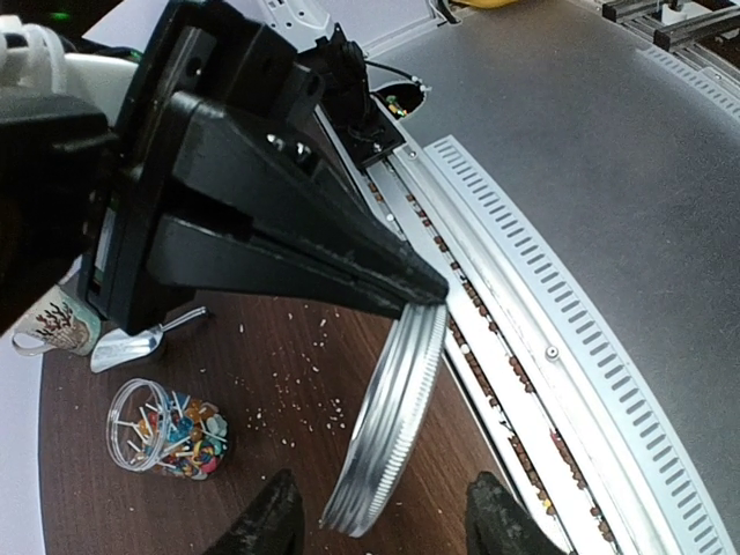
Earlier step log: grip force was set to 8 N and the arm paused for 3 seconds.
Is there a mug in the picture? Yes, a mug with a printed design is partly visible at the left.
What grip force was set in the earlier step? The grip force was set to 8 N.
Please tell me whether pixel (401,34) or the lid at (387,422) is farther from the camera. Pixel (401,34).
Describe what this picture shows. A black robot gripper holds a ridged silver lid above a dark tabletop, with a jar of colorful small items, a metal scoop, a mug and metal rails around it.
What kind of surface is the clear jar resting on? It is resting on a dark brown, wood-look surface.
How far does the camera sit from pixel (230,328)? About 41.9 cm.
